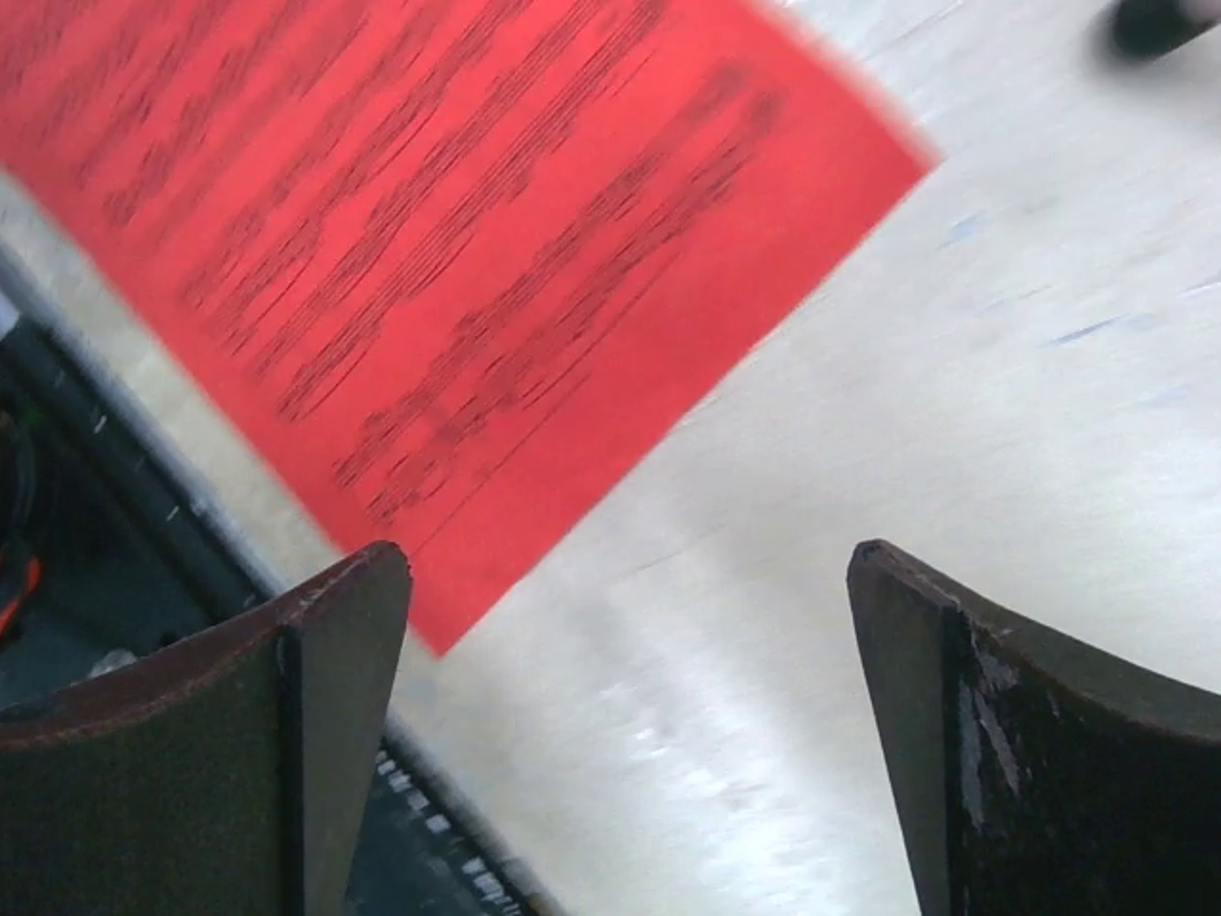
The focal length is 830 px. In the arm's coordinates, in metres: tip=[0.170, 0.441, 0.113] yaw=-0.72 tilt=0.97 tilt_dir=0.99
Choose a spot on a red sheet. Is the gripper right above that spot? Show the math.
Red sheet: at (456, 218)
Spot straight below the gripper: (697, 543)
Gap right in the picture ~ -0.073 m
Gap up in the picture ~ 0.100 m
Picture right, in the arm's axes = (cos(yaw), sin(yaw)) = (cos(-0.72), sin(-0.72)) = (0.752, -0.659)
Picture up, in the arm's axes = (-sin(yaw), cos(yaw)) = (0.659, 0.752)
Move = gap right * picture right + gap up * picture up = -0.073 * (0.752, -0.659) + 0.100 * (0.659, 0.752) = (0.011, 0.123) m
Target = tip + move = (0.170, 0.441) + (0.011, 0.123) = (0.181, 0.564) m
Distance to move = sqrt(0.011**2 + 0.123**2) = 0.123 m
Lined up (within 0.02 m)? 0.123 >= 0.02, so no
